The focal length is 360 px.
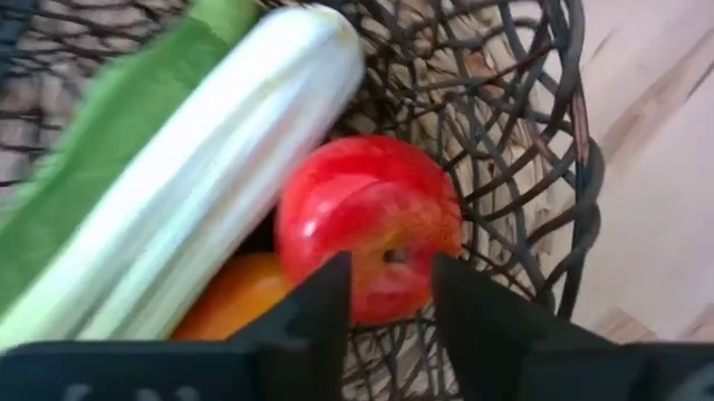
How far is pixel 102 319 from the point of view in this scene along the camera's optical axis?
14.3cm

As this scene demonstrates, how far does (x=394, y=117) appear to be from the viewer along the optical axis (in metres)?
0.213

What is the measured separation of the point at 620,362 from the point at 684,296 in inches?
9.60

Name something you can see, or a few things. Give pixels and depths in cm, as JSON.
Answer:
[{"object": "red tomato", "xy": [368, 226], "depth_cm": 14.3}, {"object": "green pod", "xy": [100, 133], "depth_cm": 15.4}, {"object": "pale celery stalk", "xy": [191, 191], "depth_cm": 14.8}]

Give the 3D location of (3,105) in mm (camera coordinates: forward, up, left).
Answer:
(230, 63, 229)

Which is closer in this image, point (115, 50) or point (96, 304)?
point (96, 304)

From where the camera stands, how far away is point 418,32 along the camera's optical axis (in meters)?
0.203

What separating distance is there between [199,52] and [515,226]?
0.629ft

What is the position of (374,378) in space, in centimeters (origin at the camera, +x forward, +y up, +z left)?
(23.7, -11.5, -0.9)

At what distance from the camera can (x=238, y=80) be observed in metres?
0.150

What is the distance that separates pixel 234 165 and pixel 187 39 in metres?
0.067

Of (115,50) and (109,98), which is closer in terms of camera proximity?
(109,98)

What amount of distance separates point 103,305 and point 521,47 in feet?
0.775

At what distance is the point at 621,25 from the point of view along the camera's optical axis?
7.70 inches

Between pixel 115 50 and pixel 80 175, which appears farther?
pixel 115 50

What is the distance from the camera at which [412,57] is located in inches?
8.04

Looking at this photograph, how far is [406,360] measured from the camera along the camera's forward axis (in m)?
0.232

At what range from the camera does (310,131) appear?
164mm
